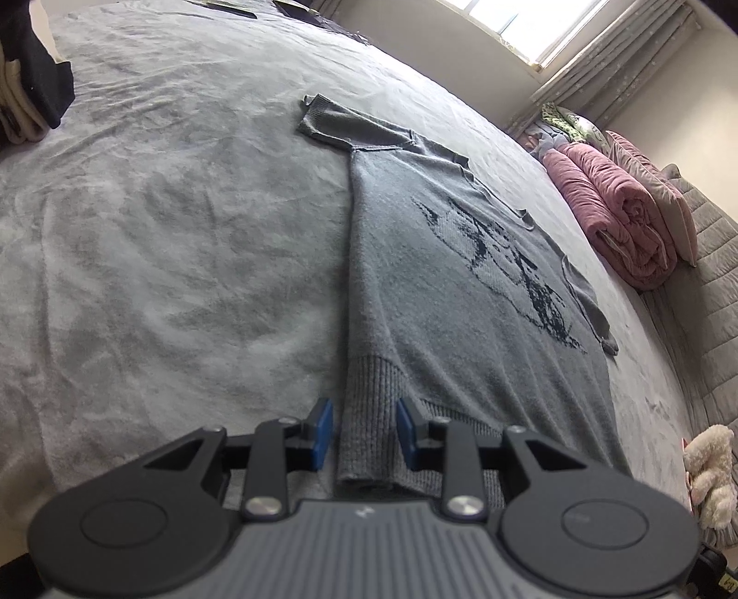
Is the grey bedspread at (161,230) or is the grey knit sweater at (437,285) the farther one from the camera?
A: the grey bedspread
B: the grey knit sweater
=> B
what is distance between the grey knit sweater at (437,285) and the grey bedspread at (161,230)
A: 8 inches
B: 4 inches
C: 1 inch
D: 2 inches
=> A
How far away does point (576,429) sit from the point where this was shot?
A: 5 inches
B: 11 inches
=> B
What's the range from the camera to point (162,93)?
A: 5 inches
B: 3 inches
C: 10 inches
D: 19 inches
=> C
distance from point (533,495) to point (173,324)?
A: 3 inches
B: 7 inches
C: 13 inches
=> B
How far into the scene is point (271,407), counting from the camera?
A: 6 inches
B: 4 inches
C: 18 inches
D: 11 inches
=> A
